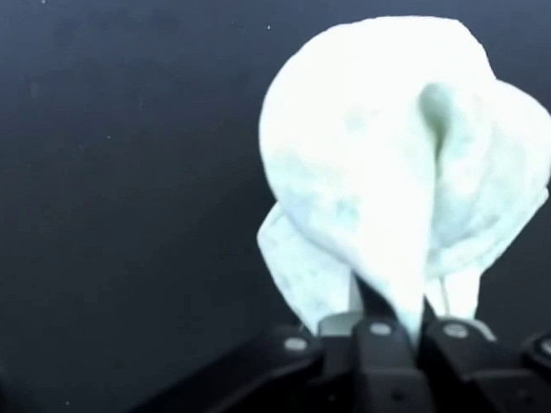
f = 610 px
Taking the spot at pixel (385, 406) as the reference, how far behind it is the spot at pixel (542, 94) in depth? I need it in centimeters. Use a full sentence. The spot at pixel (542, 94) sits deeper in the scene than the spot at pixel (385, 406), by 29.1 cm.
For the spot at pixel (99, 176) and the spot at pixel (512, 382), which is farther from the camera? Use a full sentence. Given the spot at pixel (99, 176) and the spot at pixel (512, 382), the farther one from the lens is the spot at pixel (99, 176).
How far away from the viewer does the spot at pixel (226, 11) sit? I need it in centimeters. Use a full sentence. The spot at pixel (226, 11) lies at roughly 37.7 cm from the camera.
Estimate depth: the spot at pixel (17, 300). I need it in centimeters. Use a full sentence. The spot at pixel (17, 300) has a depth from the camera of 39.9 cm.
